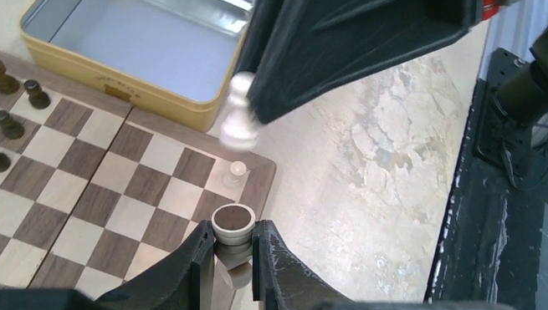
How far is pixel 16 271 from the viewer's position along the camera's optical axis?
245 millimetres

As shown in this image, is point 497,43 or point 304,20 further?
point 497,43

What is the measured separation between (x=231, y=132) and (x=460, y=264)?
0.341 m

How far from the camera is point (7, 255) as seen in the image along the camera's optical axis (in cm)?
24.8

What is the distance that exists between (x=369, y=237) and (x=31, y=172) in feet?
1.019

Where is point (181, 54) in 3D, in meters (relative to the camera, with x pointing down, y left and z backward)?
(-0.109, 0.101, -0.391)

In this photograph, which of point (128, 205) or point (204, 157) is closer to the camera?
point (128, 205)

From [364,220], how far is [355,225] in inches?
0.49

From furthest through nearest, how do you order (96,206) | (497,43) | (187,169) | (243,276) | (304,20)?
(497,43) > (187,169) > (96,206) > (243,276) > (304,20)

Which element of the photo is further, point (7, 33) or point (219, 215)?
point (7, 33)

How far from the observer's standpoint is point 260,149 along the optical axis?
0.372m

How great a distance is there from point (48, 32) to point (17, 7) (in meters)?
0.060

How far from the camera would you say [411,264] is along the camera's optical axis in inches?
14.34

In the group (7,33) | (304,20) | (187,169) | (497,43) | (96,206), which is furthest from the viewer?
(497,43)

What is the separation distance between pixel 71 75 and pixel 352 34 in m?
0.289

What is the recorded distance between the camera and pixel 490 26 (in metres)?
0.572

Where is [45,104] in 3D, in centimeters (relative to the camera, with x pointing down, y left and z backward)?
(-4.3, 19.6, -30.0)

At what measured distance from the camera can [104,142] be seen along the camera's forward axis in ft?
0.994

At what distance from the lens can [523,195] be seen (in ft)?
1.422

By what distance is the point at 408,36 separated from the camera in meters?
0.129

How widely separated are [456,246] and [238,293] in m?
0.240

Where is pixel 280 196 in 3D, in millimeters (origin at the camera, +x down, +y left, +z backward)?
(42, -6, -356)

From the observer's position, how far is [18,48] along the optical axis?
0.345m
